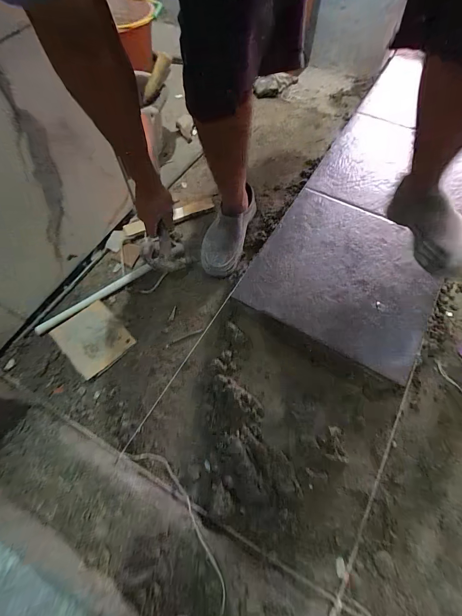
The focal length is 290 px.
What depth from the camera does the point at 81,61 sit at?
0.365 m

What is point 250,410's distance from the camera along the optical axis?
579 millimetres

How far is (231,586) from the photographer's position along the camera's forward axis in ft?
1.392

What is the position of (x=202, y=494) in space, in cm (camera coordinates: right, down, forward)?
(-5.1, 33.4, 52.1)

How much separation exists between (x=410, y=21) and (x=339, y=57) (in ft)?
3.169

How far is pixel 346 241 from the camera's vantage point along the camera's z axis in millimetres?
729

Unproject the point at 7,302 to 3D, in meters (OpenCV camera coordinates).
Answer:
(-0.459, -0.010, 0.599)

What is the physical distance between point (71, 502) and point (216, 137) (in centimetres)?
71.1

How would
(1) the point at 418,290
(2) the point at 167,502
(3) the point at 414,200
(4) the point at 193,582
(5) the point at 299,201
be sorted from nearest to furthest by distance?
(4) the point at 193,582, (2) the point at 167,502, (3) the point at 414,200, (1) the point at 418,290, (5) the point at 299,201

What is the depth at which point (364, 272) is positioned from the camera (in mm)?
685

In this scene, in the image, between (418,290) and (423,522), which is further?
(418,290)

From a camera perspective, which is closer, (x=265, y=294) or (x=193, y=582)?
(x=193, y=582)

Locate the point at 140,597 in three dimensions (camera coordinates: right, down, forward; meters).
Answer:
(-0.128, 0.411, 0.413)

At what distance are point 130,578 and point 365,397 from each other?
0.495m

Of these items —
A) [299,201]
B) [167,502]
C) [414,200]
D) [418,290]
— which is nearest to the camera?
[167,502]

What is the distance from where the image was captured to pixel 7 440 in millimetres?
513

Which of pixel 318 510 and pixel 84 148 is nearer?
pixel 318 510

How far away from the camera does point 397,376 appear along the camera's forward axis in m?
0.585

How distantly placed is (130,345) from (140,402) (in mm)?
131

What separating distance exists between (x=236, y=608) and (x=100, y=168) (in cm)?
83.7

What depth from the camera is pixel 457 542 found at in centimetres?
50.3

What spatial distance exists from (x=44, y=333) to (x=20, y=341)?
49 mm

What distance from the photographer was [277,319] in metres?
0.649
